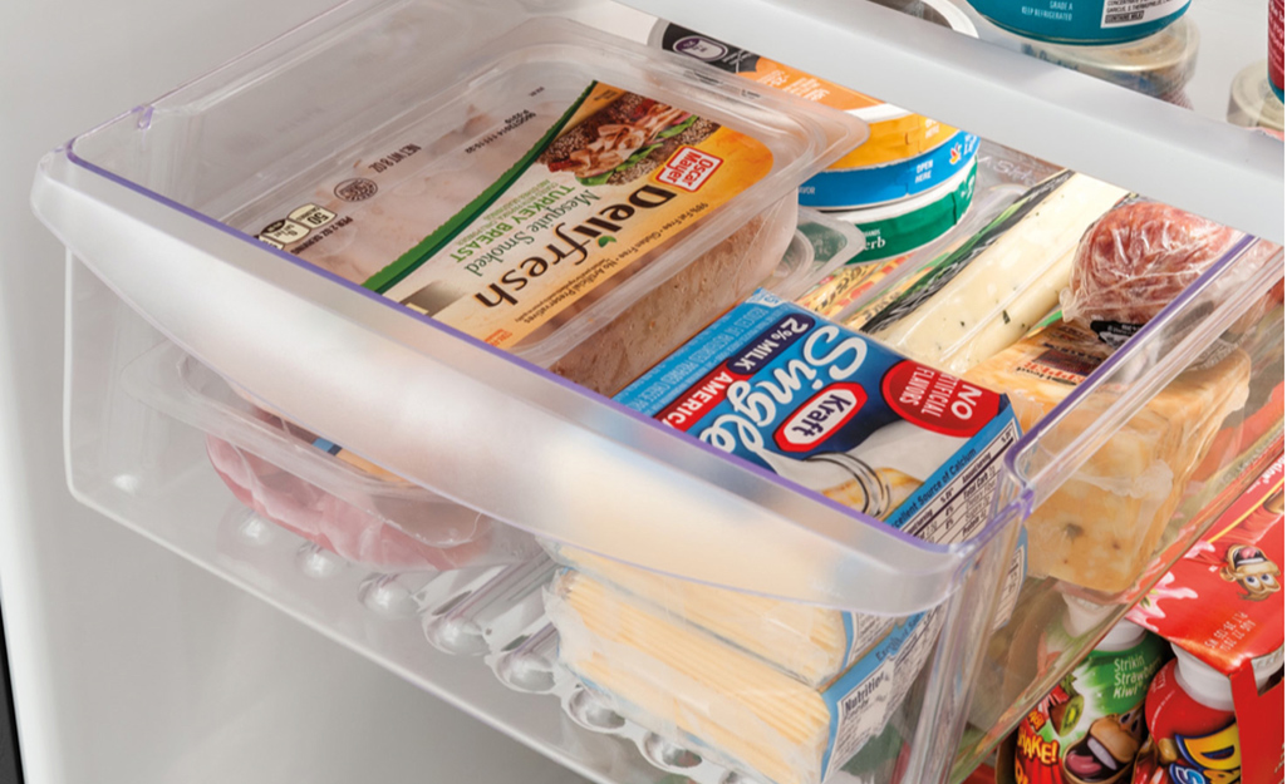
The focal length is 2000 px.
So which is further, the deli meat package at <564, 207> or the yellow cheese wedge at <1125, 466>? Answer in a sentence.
Of the two, the deli meat package at <564, 207> and the yellow cheese wedge at <1125, 466>, the farther is the deli meat package.
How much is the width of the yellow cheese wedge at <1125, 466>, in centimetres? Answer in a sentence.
Measured across, the yellow cheese wedge at <1125, 466> comes to 6.6 cm.
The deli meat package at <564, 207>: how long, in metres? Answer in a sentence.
The overall length of the deli meat package at <564, 207> works out to 0.192 m.
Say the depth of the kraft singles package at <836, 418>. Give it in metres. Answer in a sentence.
The range from the camera to the kraft singles package at <836, 418> is 0.511 m.
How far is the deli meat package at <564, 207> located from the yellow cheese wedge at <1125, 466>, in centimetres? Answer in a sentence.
The distance from the deli meat package at <564, 207> to the yellow cheese wedge at <1125, 466> is 18.8 cm.
